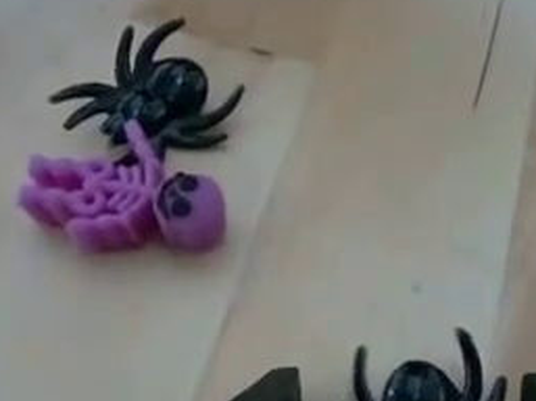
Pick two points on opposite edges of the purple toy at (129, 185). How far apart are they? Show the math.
Real span ≈ 3.3 cm
Opposite edges: (21, 188), (217, 184)
Apparent span = √((217 - 21)² + (188 - 184)²) = 196 px
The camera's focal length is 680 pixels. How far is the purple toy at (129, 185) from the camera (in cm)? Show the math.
Depth = focal length · real span / apparent span = 680 · 3.3 / 196 = 11.4 cm
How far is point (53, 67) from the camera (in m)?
0.136
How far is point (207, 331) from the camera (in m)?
0.114
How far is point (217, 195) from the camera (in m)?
0.115
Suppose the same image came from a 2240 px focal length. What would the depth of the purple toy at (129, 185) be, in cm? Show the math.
Depth = focal length · real span / apparent span = 2240 · 3.3 / 196 = 37.7 cm
